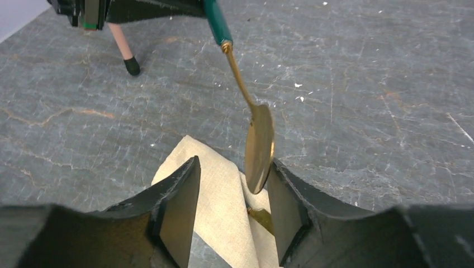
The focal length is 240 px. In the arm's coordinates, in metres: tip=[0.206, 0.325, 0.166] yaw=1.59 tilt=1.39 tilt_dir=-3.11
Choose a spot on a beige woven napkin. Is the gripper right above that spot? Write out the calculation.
Beige woven napkin: pixel (231, 231)
Going straight down, the gripper lands at: (239, 206)
Gap right in the picture ≈ -0.008 m
Gap up in the picture ≈ -0.025 m
Picture right, in the arm's axes = (cos(yaw), sin(yaw)) = (cos(1.59), sin(1.59)) = (-0.019, 1.000)
Picture up, in the arm's axes = (-sin(yaw), cos(yaw)) = (-1.000, -0.019)
Move = gap right × picture right + gap up × picture up = -0.008 × (-0.019, 1.000) + (-0.025) × (-1.000, -0.019) = (0.025, -0.008) m
Goal = tip + move = (0.206, 0.325) + (0.025, -0.008) = (0.231, 0.317) m
Length of the move = √(0.025² + (-0.008)²) = 0.026 m
Lined up (within 0.02 m)? 0.026 ≥ 0.02, so no
